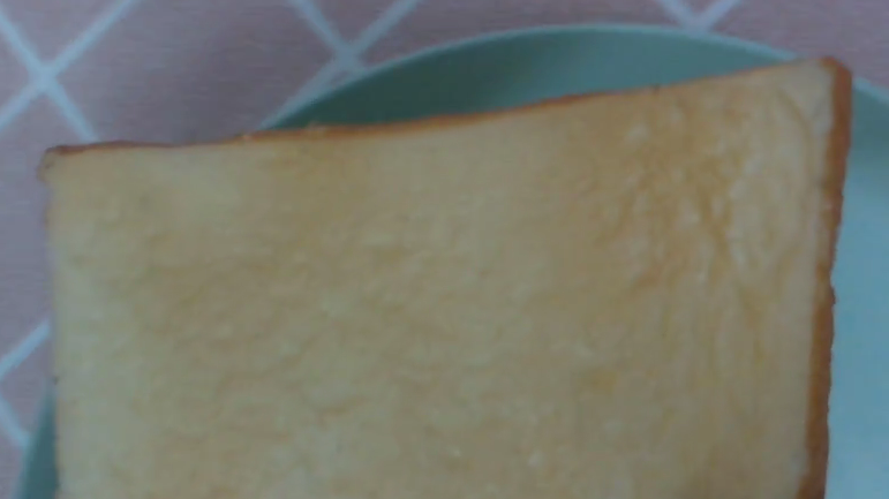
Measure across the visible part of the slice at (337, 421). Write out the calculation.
Actual span ≈ 8.5 cm
Endpoints: (58, 432), (825, 404)
Span in the image = sqrt((825 - 58)^2 + (432 - 404)^2) = 768 px
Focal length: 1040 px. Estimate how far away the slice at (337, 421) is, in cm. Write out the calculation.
Distance = focal length * actual span / span in the image = 1040 * 8.5 / 768 = 11.5 cm
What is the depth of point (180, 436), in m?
0.120
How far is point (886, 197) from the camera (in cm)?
16.4
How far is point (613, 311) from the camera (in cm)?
11.1
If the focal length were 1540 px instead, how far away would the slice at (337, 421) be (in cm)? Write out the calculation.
Distance = focal length * actual span / span in the image = 1540 * 8.5 / 768 = 17.0 cm
